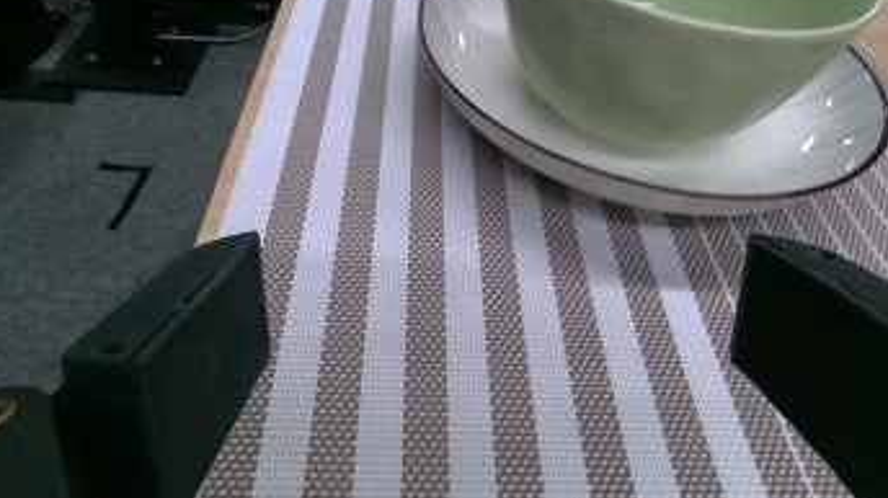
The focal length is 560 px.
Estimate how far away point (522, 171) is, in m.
0.208
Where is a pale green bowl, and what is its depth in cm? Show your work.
Location: (646, 39)
Endpoints: (512, 33), (855, 33)
Span in pixels = 855 − 512 = 343 px
Actual span ≈ 9.8 cm
Distance = focal length × actual span / span in pixels = 560 × 9.8 / 343 = 16.0 cm
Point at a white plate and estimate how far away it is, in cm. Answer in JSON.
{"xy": [814, 145], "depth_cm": 21.2}
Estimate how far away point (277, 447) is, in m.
0.134
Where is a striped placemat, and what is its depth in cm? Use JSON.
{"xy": [502, 390], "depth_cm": 15.0}
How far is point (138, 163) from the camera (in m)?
1.091
